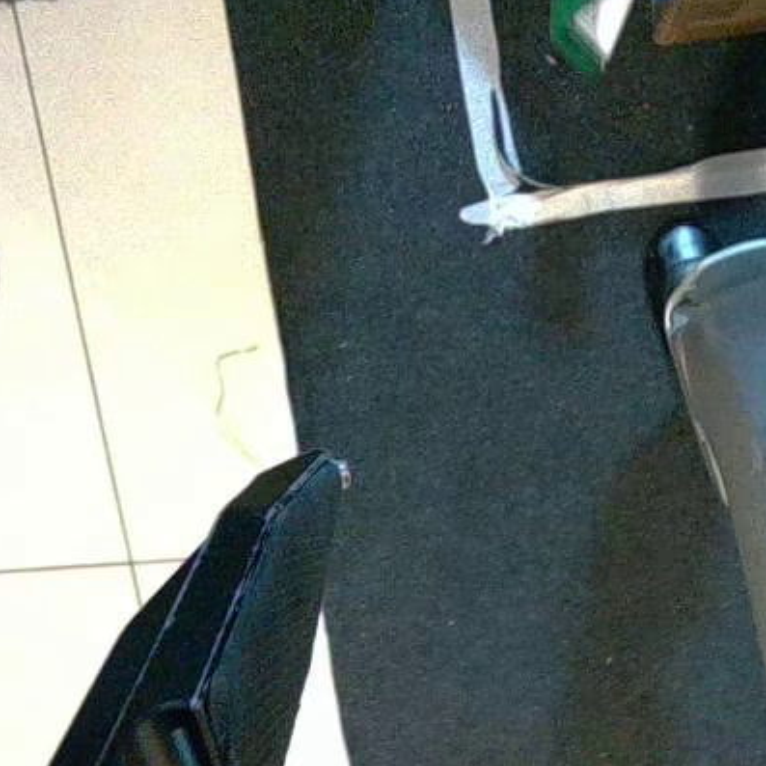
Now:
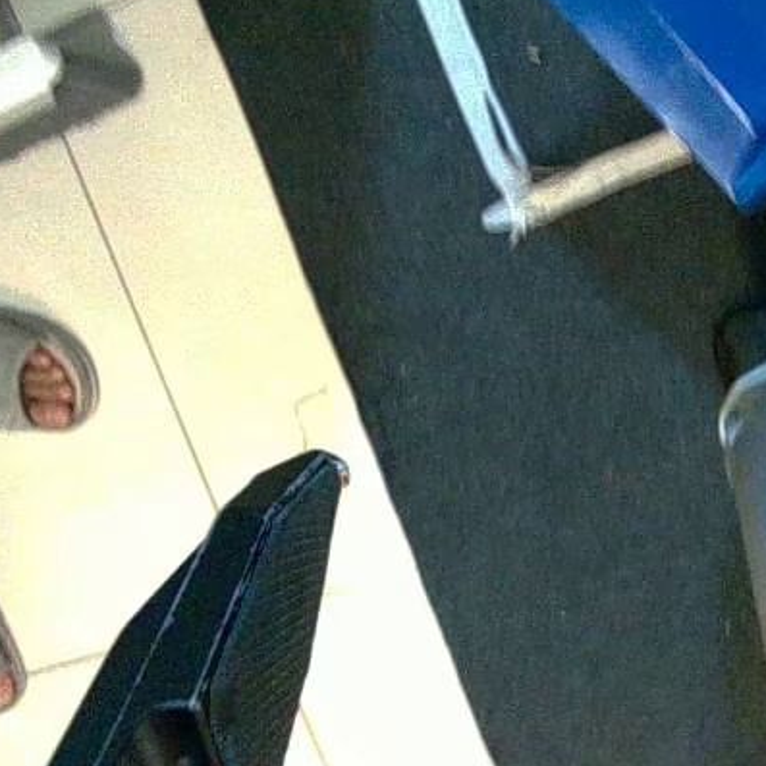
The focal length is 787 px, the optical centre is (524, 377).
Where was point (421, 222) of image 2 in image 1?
[396, 202]
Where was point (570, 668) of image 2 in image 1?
[446, 675]
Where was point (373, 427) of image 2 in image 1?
[298, 397]
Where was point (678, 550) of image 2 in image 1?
[578, 580]
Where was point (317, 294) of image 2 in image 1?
[268, 248]
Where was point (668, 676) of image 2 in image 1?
[541, 698]
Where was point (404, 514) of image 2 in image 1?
hidden
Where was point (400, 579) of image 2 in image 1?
hidden
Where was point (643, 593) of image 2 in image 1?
[535, 615]
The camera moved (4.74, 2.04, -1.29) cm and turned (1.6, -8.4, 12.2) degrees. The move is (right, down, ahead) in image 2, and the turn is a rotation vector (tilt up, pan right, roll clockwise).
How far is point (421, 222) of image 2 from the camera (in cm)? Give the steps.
Same point in image 1: (396, 202)
Lens distortion: small
Without the rotation = (396, 202) rotated by (-1.6, 8.4, -12.2) degrees = (481, 246)
Shift in x = 481 - 421 = 60 px
Pixels from centre = 481 - 524 = -43 px
Depth = (focal length * move right - pixels from centre * move ahead) / shift = (787 * 4.74 - (-43) * (-1.29)) / 60 = (3730.38 - 55.47) / 60 = 3674.91 / 60 = 61.2 cm
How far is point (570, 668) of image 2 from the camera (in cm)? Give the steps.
Same point in image 1: (446, 675)
Lens distortion: small
Without the rotation = (446, 675) rotated by (-1.6, 8.4, -12.2) degrees = (629, 699)
Shift in x = 629 - 570 = 59 px
Pixels from centre = 629 - 524 = 105 px
Depth = (focal length * move right - pixels from centre * move ahead) / shift = (787 * 4.74 - 105 * (-1.29)) / 59 = (3730.38 - (-135.45)) / 59 = 3865.83 / 59 = 65.5 cm
